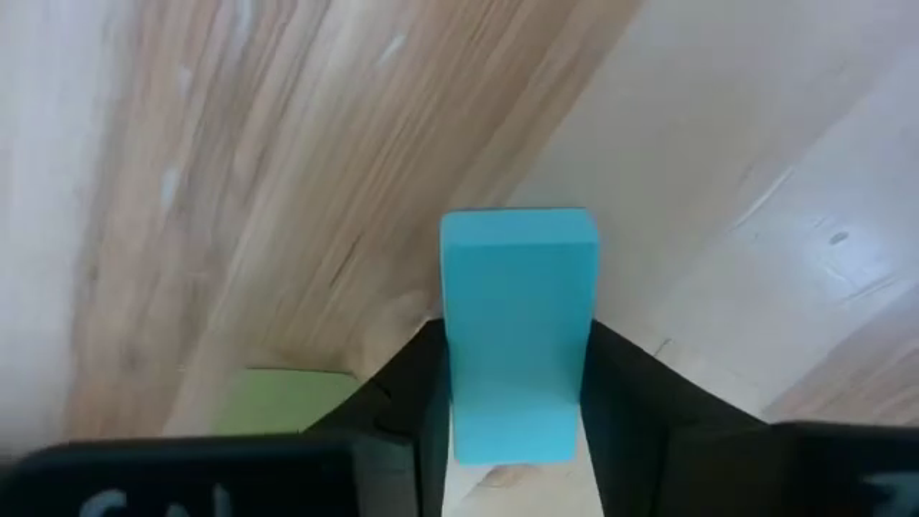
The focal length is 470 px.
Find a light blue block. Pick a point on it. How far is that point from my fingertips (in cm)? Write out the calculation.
Where the fingertips would meet: pixel (507, 344), depth: about 11.0 cm
Light blue block: pixel (519, 253), depth: about 8.4 cm
Ahead = object depth - fingertip depth = 8.4 - 11.0 = -2.6 cm
Right of the fingertips: about 0.0 cm
Down from the fingertips: about -2.1 cm
Total distance = sqrt(ahead^2 + right^2 + down^2) = sqrt((-2.6)^2 + 0.0^2 + (-2.1)^2) = 3.3 cm
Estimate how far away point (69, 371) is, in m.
0.115
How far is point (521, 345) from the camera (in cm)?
9.4
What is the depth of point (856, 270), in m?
0.098
